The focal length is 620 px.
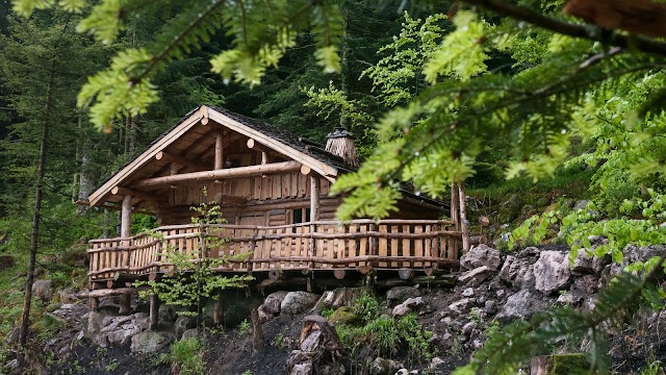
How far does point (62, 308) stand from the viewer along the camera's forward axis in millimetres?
21250

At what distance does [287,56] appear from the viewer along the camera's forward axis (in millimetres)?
31922

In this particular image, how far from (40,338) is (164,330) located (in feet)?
14.5

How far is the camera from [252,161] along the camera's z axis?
1995 cm

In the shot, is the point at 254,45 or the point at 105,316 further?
the point at 105,316

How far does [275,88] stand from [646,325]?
21.2 metres

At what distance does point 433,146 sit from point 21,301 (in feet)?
80.0

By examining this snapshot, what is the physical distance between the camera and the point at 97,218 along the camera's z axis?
92.6ft

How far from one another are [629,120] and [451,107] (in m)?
0.57

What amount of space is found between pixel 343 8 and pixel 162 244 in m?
12.5

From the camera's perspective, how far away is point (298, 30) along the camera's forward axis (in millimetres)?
2066

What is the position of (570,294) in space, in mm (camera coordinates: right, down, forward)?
(4443, 1993, 11617)

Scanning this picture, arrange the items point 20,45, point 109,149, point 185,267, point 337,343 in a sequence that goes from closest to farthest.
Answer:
point 337,343
point 185,267
point 20,45
point 109,149

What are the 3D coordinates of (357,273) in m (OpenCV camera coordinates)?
(0.62, 2.17, 15.75)

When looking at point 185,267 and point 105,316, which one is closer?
point 185,267

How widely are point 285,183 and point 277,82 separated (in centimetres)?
1093

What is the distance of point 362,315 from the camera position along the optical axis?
14.1 meters

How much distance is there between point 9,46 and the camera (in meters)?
19.3

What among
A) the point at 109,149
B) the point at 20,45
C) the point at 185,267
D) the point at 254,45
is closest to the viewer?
the point at 254,45

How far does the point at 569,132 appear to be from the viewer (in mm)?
2041

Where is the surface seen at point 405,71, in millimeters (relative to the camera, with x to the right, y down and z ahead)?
(2108, -3382, 18125)

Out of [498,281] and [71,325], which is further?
[71,325]

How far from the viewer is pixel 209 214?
15.0 m
